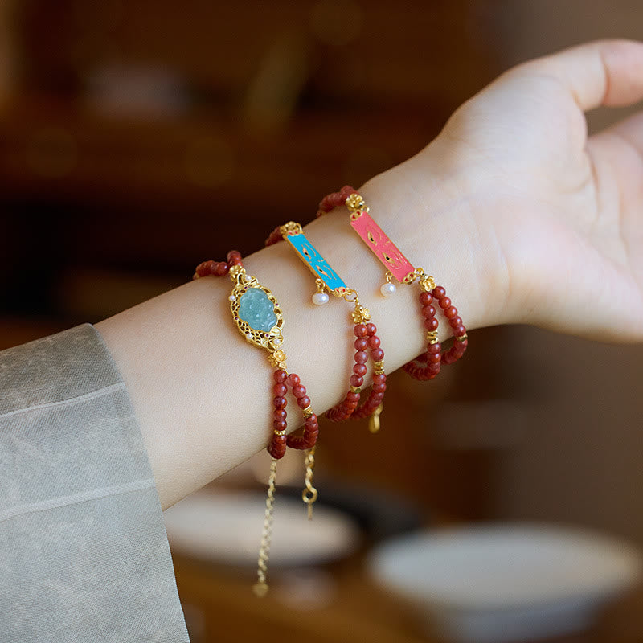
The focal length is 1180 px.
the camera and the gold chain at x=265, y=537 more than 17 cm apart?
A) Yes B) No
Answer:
A
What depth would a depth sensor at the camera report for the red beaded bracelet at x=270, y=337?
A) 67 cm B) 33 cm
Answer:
B
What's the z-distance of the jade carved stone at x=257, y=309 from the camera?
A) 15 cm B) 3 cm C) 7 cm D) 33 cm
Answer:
D
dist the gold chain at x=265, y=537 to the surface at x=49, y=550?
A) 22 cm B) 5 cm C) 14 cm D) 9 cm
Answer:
D
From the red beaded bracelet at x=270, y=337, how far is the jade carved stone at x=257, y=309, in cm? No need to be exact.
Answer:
1 cm.
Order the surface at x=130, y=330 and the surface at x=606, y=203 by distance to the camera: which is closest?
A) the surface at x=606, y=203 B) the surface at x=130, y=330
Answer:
B
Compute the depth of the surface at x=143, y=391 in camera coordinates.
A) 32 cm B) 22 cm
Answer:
A
